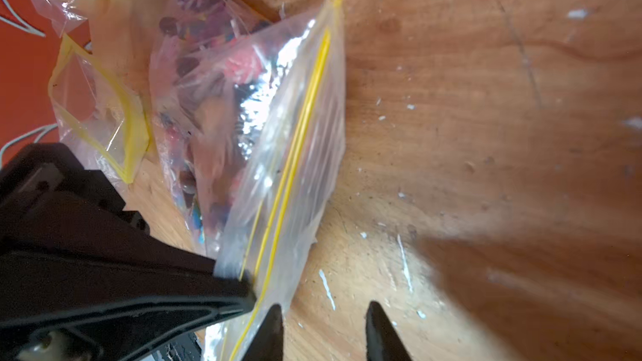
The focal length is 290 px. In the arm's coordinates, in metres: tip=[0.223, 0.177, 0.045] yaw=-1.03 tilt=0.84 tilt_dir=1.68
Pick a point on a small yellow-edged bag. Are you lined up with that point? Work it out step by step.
Small yellow-edged bag: at (101, 113)
Spot straight below the gripper: (386, 276)
Gap right in the image: about -0.345 m
Gap up in the image: about 0.055 m
Image right, in the arm's axes = (cos(yaw), sin(yaw)) = (cos(-1.03), sin(-1.03)) = (0.515, -0.857)
Image up, in the arm's axes = (-sin(yaw), cos(yaw)) = (0.857, 0.515)
Move = gap right * image right + gap up * image up = -0.345 * (0.515, -0.857) + 0.055 * (0.857, 0.515) = (-0.131, 0.324) m
Target = tip + move = (0.223, 0.177) + (-0.131, 0.324) = (0.092, 0.501) m
Distance to move = sqrt((-0.131)^2 + 0.324^2) = 0.349 m
Lined up (within 0.02 m)? 0.349 >= 0.02, so no
